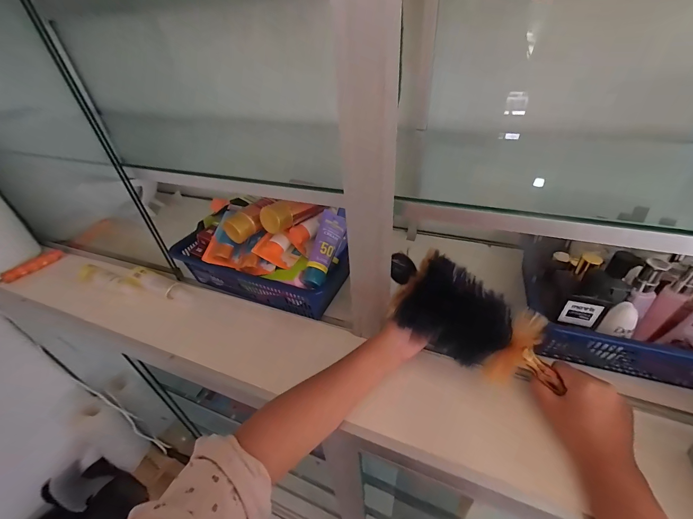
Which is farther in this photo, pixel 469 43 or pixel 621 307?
pixel 469 43

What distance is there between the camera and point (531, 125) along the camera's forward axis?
1.869ft

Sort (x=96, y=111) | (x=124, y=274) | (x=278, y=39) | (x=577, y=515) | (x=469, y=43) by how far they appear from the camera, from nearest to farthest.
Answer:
(x=577, y=515) < (x=469, y=43) < (x=124, y=274) < (x=96, y=111) < (x=278, y=39)

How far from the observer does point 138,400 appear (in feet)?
3.417

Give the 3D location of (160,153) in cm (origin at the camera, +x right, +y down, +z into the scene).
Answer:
(-58.4, -33.3, 93.7)

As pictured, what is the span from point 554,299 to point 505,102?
375 millimetres

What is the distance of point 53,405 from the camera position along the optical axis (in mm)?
913

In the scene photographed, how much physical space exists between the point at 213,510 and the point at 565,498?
0.367 meters

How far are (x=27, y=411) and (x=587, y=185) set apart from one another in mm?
1561

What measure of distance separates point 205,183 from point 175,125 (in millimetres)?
194

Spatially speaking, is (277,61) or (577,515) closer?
(577,515)

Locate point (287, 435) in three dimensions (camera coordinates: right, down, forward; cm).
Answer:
(-7.2, 21.5, 36.5)

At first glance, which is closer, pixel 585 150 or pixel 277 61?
pixel 585 150

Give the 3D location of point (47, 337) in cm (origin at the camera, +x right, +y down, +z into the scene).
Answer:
(-76.3, 19.9, 76.2)

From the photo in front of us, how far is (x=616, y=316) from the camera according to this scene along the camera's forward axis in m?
0.388

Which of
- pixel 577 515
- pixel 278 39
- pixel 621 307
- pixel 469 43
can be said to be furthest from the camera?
pixel 278 39

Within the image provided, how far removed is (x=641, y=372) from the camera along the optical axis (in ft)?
1.351

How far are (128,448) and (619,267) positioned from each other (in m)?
1.555

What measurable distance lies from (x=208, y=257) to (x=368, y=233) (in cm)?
31.6

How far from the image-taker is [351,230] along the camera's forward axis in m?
0.378

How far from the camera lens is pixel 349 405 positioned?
40.0 centimetres

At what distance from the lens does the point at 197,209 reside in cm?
98.8

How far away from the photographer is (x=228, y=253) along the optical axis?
1.765 feet
